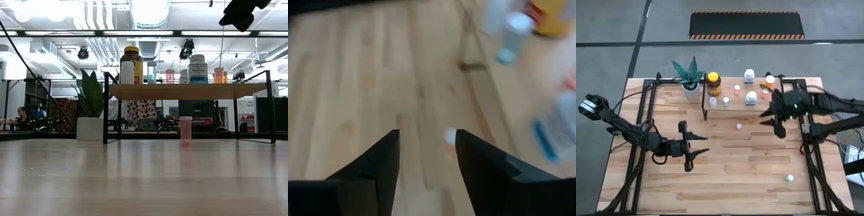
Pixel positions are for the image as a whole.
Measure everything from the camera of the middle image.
### From fingertips to the pink-capped bottle seen at column 450, row 137, what's the distance? A rough figure will do.
11 in.

